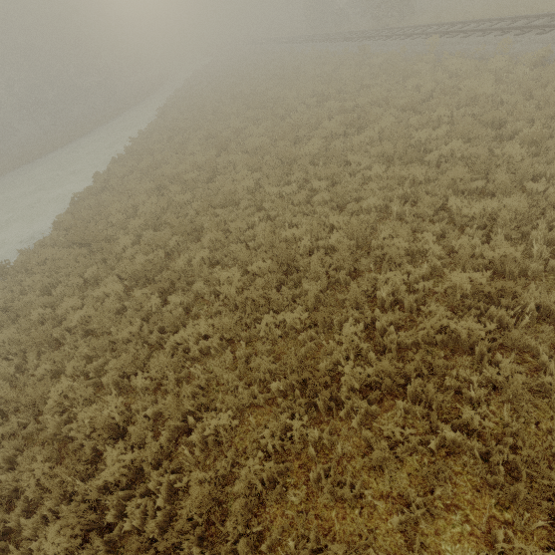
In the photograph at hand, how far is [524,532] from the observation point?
3.43m

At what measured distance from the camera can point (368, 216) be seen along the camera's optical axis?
7766mm

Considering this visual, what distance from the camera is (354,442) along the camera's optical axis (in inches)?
180

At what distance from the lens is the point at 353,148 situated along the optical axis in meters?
10.8

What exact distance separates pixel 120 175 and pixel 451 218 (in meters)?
16.4

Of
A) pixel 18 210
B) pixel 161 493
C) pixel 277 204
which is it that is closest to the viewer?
pixel 161 493

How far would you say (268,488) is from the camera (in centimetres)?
448

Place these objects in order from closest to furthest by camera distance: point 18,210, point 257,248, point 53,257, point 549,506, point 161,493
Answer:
point 549,506 < point 161,493 < point 257,248 < point 53,257 < point 18,210

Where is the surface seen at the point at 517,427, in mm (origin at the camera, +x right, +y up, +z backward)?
(3026, -1893, -4007)

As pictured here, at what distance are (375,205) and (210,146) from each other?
10928mm

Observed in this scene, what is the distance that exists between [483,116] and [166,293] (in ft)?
34.3

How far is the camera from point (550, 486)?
3.62 m

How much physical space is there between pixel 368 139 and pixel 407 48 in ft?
40.3

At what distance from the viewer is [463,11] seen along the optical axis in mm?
22389

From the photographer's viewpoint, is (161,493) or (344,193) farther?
(344,193)

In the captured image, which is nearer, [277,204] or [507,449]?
[507,449]

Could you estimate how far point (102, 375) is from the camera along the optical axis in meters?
7.09

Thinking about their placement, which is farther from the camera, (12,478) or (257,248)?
(257,248)

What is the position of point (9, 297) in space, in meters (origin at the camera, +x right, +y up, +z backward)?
(-8.45, -0.62, -10.13)

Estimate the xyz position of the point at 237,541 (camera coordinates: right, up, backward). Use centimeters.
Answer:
(-50, -330, -402)
